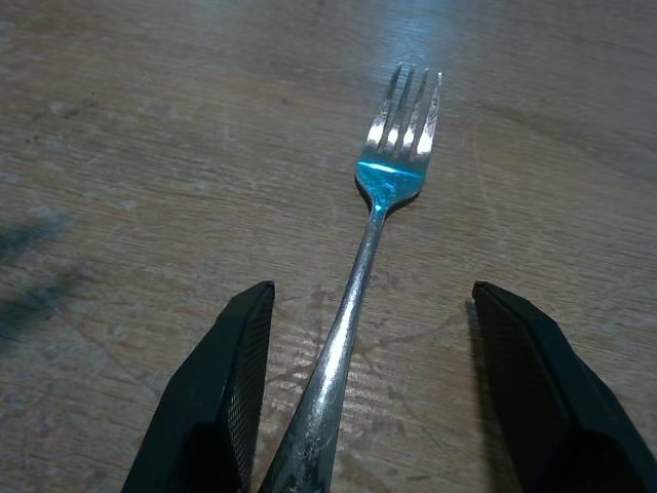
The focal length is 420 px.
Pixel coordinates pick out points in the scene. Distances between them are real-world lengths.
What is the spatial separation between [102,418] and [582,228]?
5.68 inches

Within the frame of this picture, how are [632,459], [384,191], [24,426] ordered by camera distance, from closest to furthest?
[632,459] < [24,426] < [384,191]

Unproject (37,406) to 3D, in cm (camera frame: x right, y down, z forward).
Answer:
(-6.5, 3.7, 9.3)

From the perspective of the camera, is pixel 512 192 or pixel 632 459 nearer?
pixel 632 459

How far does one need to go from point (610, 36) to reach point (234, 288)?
209 millimetres

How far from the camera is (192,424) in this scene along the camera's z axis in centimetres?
6.2

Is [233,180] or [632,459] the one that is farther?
[233,180]

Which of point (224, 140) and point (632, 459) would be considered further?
point (224, 140)

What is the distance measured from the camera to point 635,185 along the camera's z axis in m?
0.145

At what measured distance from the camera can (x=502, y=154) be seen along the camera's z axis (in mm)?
144

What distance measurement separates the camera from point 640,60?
0.187 m

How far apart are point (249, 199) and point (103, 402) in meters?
0.067

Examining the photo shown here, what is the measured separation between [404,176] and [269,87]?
67 mm

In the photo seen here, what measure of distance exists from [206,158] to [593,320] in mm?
126

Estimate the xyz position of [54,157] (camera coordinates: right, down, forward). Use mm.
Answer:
(-88, -26, 133)

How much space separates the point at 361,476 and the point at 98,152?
12.3 cm

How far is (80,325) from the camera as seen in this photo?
10.4 cm

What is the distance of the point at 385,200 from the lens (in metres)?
0.124

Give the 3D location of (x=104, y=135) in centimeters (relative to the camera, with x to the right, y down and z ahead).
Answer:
(-7.5, -3.5, 14.0)

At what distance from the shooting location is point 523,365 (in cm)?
7.8

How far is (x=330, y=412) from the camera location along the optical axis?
9.2cm

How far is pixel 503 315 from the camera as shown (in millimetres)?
87

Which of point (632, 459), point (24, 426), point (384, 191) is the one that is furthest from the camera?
point (384, 191)
